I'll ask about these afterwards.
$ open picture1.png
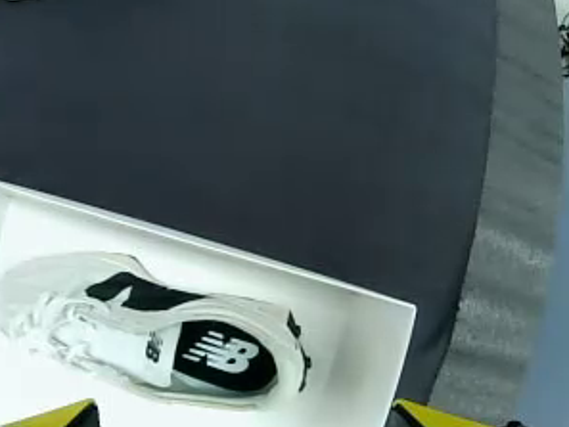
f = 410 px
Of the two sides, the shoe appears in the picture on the left.
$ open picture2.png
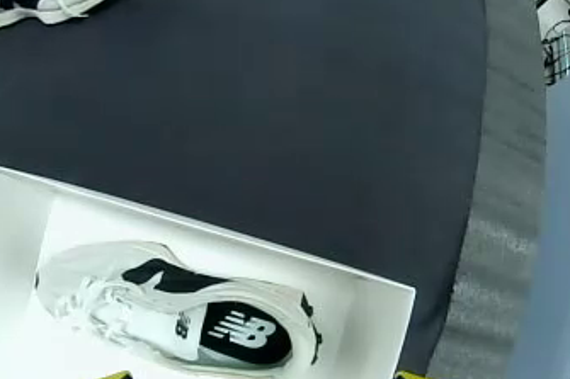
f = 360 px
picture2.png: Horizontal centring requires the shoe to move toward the right.
